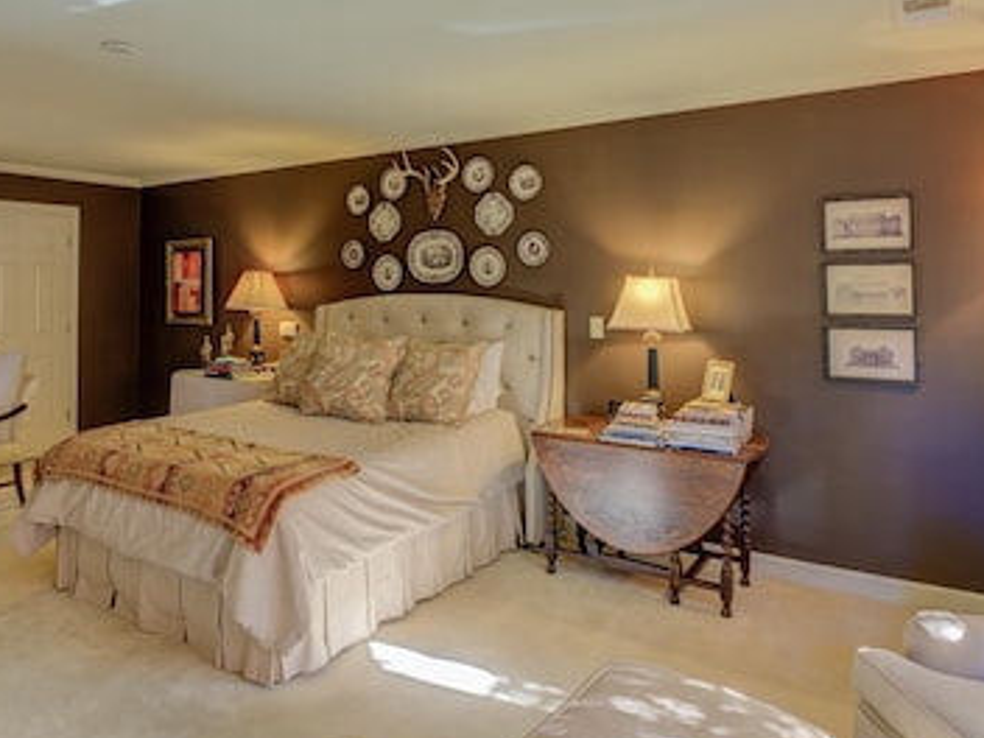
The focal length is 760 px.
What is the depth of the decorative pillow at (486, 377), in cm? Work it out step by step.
Edges: (498, 339), (481, 414)
True span ~ 39.8 cm
Apparent span = sqrt((498 - 481)**2 + (414 - 339)**2) = 77 px
Distance from the camera = focal length * true span / apparent span = 760 * 39.8 / 77 = 392.8 cm
